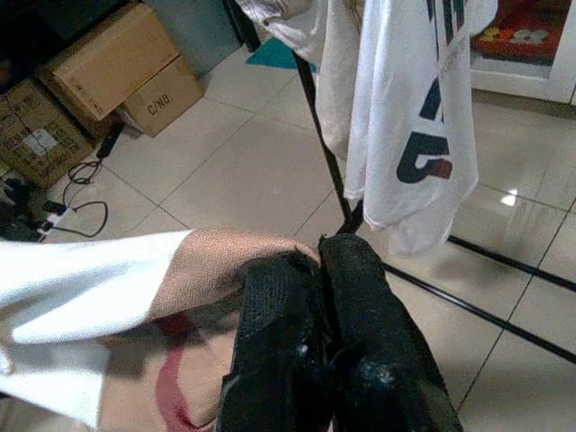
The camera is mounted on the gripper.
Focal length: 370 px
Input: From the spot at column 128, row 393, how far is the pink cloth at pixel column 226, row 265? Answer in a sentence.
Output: A string stretched from the spot at column 128, row 393 to the pink cloth at pixel column 226, row 265 would measure 9 centimeters.
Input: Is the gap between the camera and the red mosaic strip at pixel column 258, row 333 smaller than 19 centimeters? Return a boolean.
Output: I don't see the red mosaic strip anywhere in the frame.
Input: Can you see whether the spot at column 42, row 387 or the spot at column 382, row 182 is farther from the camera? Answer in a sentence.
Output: Comparing the spot at column 382, row 182 and the spot at column 42, row 387, the more distant object is the spot at column 382, row 182.
